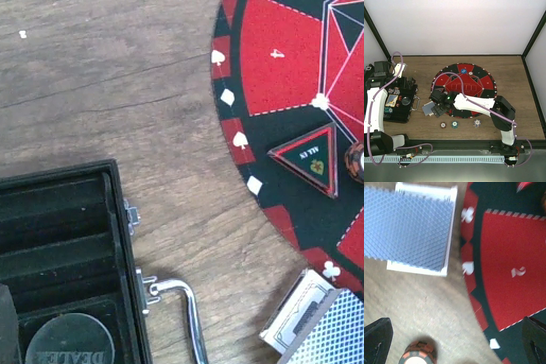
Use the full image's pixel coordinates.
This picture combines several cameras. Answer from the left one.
The TCP must translate sideways to align with the case at (73,216), by 10 cm left.
The range from the camera to the case at (73,216) is 33 cm.
